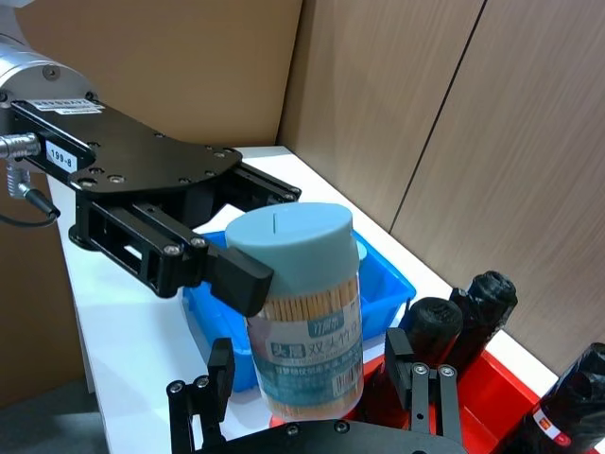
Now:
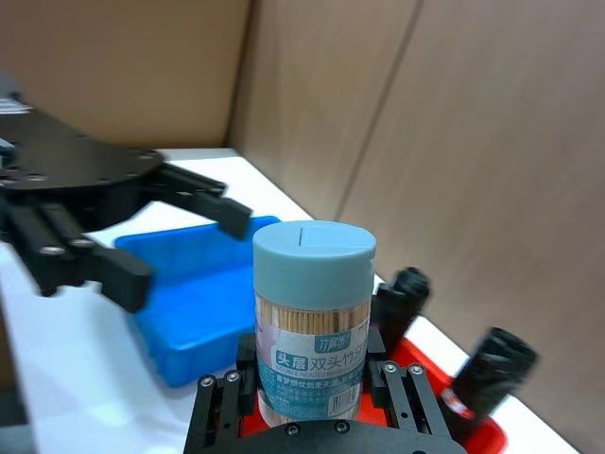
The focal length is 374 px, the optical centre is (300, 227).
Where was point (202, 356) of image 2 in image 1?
hidden
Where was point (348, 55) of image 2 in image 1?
[409, 45]
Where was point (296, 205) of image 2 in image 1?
[353, 205]
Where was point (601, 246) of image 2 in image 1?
out of view
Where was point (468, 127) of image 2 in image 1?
[550, 116]
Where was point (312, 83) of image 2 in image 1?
[369, 77]
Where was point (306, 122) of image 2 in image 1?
[363, 118]
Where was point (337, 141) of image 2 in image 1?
[396, 136]
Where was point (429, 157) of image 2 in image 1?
[502, 151]
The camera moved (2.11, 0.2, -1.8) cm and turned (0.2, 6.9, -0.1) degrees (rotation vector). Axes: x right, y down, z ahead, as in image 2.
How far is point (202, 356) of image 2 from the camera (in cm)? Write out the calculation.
Same point in image 1: hidden, so can't triangulate
Depth by eye ~ 35.9 cm
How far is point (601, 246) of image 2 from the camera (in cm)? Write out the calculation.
Same point in image 1: out of view, so can't triangulate
Depth by eye ~ 40.6 cm
